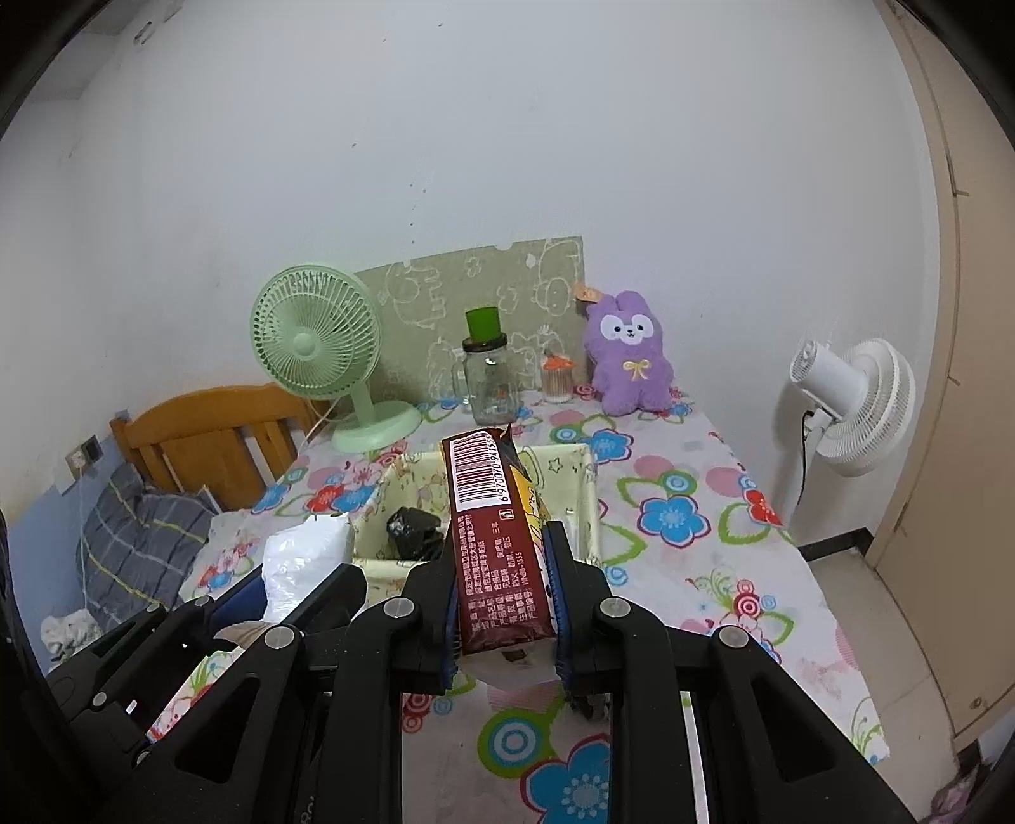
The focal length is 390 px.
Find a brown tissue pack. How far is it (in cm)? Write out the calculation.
Pixel: (501, 539)
Edges: (456, 561), (542, 553)
Size in the image = sqrt((542 - 456)^2 + (561 - 553)^2) = 86 px
Real size ≈ 2.0 cm
Distance = focal length * real size / size in the image = 390 * 2.0 / 86 = 9.1 cm
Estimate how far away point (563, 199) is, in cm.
58.5
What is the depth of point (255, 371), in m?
0.756
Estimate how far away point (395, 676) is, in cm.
6.3
